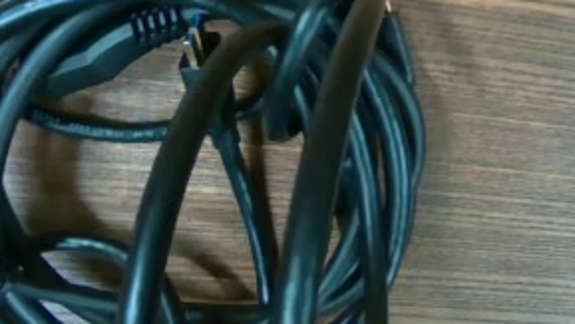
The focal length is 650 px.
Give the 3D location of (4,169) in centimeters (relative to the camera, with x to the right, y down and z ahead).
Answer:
(-7.4, 0.2, 18.6)

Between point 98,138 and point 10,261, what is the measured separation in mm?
38

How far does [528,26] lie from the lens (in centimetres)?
17.6

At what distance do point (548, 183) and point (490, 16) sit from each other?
5.3 centimetres

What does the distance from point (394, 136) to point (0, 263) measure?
0.10 meters

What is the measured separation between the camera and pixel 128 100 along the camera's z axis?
18.2 centimetres

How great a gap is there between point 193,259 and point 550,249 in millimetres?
107

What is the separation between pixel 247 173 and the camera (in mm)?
183

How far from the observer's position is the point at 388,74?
161 mm

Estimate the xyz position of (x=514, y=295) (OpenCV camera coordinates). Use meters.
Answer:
(0.071, 0.042, 0.192)

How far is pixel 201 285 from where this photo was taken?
0.19 meters

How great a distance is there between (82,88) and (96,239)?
0.134ft

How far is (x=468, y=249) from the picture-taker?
0.19 metres

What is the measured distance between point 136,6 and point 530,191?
12.0 centimetres

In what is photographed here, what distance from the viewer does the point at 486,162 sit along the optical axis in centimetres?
18.4

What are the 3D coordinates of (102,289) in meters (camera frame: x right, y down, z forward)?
(-0.051, 0.036, 0.192)

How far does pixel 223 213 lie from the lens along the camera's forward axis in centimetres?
18.8

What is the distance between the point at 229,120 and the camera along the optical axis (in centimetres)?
17.8
